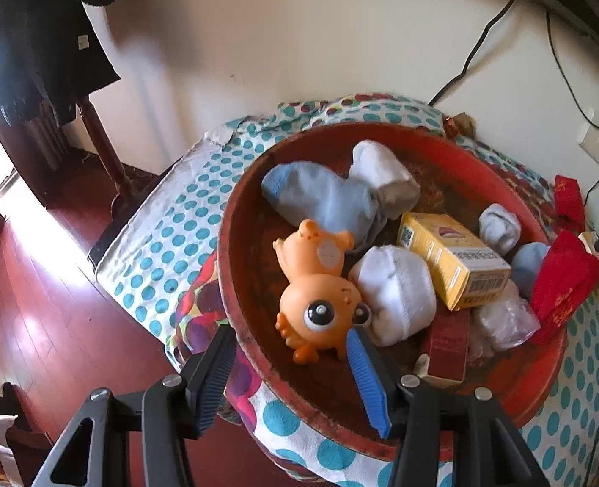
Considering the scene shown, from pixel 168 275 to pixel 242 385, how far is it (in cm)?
26.9

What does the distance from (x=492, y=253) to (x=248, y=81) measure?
0.59 meters

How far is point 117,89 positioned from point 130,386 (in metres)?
1.12

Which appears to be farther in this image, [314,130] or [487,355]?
[314,130]

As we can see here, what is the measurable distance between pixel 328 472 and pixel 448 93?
1.712ft

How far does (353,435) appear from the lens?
98 millimetres

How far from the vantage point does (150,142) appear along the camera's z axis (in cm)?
89.5

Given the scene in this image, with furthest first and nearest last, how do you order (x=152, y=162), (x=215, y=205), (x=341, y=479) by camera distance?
(x=152, y=162), (x=215, y=205), (x=341, y=479)

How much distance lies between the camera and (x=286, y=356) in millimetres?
145

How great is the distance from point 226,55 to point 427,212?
0.56 m

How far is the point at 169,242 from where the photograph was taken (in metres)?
0.40

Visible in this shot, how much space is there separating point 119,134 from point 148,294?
110.9cm

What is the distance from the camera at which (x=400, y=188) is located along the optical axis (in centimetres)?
19.7

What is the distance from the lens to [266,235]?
217 millimetres

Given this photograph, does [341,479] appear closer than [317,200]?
Yes

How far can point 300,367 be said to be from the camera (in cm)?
15.1

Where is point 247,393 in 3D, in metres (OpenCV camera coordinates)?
(-0.033, 0.096, 0.144)

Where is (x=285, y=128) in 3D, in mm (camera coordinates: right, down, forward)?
(-28, -246, 515)

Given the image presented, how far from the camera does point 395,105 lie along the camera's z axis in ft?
1.13

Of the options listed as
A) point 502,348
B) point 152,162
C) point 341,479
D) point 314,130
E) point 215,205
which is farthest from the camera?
point 152,162

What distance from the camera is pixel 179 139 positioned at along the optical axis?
795mm

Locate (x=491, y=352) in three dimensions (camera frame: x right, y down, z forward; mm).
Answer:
(156, 84, 153)

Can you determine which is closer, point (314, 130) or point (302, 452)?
point (302, 452)
